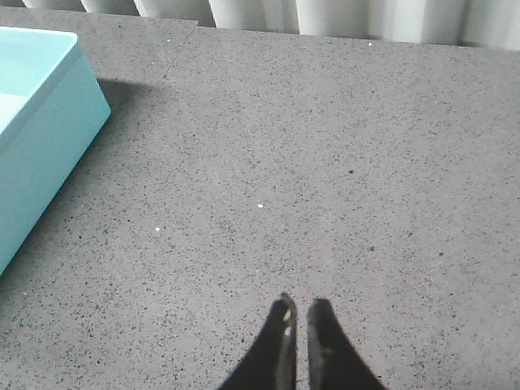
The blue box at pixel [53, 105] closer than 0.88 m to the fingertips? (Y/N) Y
